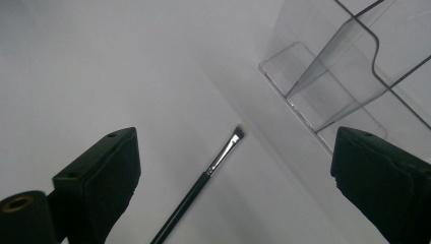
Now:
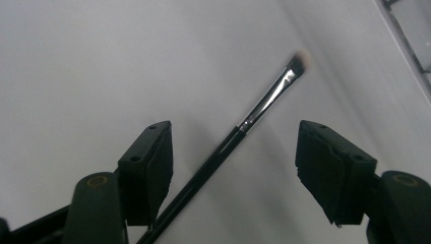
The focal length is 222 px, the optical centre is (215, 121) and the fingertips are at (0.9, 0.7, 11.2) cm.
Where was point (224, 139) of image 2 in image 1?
[195, 181]
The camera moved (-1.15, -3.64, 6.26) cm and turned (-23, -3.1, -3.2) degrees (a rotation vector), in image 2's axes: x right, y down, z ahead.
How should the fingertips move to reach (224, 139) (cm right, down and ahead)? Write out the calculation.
Same point in image 1: (195, 181)
Lens distortion: small
Without the rotation = (195, 181) rotated by (23, 3.1, 3.2) degrees = (207, 89)
Shift in y = 89 − 139 = -50 px
Pixels from centre = 89 − 121 = -32 px
Depth = (focal length × move down − pixels from centre × move ahead) / shift = (222 × (-3.64) − (-32) × 6.26) / (-50) = (-808.08 − (-200.32)) / (-50) = -607.76 / (-50) = 12.2 cm
Right of the camera = (x − centre x) × depth / focal length = (224 − 215) × 12.2 / 222 = 0.5 cm
Down from the camera = (y − centre y) × depth / focal length = (139 − 121) × 12.2 / 222 = 1.0 cm
Offset = (right, down, depth) − fingertips = (0.5, 1.0, 12.2) − (0.9, 0.7, 11.2) = (-0.4, 0.3, 1.0) cm
Between the fingers? maybe
